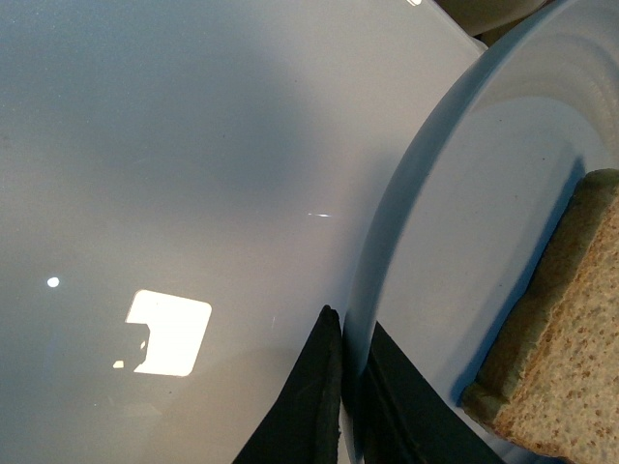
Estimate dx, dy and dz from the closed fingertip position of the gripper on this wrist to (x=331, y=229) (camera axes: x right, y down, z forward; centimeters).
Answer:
(1.5, -3.0, 30.9)

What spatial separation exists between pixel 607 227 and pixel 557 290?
3.1 centimetres

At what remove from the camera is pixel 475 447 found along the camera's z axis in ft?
0.198

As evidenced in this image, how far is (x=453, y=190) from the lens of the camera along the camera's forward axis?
0.383 ft

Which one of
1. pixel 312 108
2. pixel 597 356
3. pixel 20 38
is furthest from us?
pixel 312 108

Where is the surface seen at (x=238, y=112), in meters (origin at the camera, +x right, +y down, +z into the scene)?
(-0.065, -0.115, 0.355)

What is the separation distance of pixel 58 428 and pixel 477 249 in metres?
0.327

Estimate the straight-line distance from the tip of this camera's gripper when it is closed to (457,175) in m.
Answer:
0.056

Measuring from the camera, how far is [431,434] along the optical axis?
6.3 cm

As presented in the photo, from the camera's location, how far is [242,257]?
361 millimetres

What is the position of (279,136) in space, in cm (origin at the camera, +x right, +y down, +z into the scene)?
(-2.9, -9.8, 37.6)

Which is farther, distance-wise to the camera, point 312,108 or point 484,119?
point 312,108

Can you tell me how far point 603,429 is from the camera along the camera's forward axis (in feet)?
0.472

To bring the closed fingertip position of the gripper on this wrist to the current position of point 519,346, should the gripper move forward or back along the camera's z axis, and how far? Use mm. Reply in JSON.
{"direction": "forward", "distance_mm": 33}

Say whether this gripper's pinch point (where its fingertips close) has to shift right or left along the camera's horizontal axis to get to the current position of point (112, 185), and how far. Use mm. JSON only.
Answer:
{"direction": "left", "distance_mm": 163}

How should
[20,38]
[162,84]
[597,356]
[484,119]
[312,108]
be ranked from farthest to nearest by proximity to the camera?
[312,108], [162,84], [20,38], [597,356], [484,119]

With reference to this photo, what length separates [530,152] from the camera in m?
0.134

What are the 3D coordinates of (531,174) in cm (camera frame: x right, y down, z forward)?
(7.9, -2.3, 13.7)

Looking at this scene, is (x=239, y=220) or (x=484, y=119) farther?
(x=239, y=220)

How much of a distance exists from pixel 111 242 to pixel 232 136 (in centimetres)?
13.8

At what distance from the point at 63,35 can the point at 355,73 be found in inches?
10.59

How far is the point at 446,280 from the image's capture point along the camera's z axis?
12.4 centimetres

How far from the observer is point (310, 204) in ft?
1.300

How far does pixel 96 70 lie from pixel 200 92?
0.266ft

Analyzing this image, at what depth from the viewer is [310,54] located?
390 millimetres

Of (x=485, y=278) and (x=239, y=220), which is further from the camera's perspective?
(x=239, y=220)

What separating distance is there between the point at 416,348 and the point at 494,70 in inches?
3.27
